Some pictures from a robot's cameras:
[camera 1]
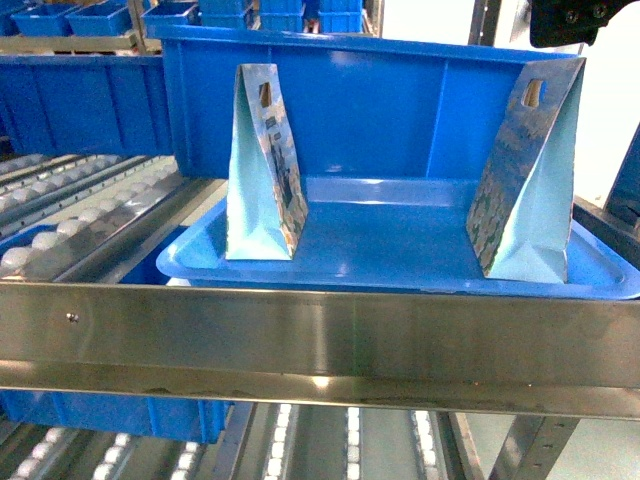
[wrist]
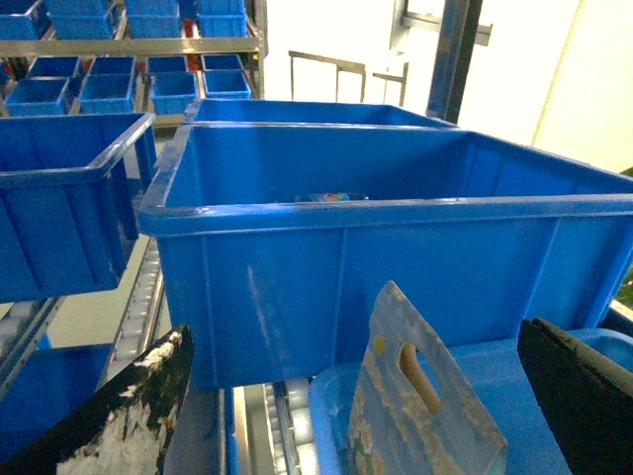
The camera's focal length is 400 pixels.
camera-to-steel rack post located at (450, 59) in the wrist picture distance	76.2 cm
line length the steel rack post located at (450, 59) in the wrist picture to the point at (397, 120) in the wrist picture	16.9 cm
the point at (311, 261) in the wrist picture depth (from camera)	29.4 cm
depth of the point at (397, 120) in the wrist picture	88.8 cm
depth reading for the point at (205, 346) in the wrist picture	30.9 cm
